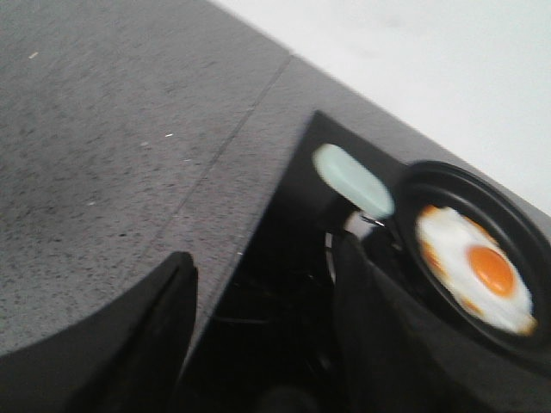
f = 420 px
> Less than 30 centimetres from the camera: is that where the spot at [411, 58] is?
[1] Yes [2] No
2
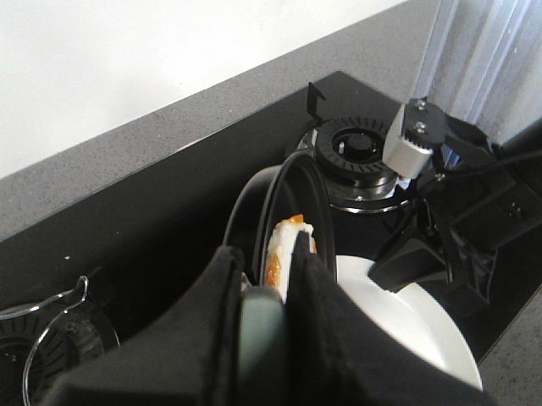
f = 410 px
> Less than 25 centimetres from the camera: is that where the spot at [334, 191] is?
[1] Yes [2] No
2
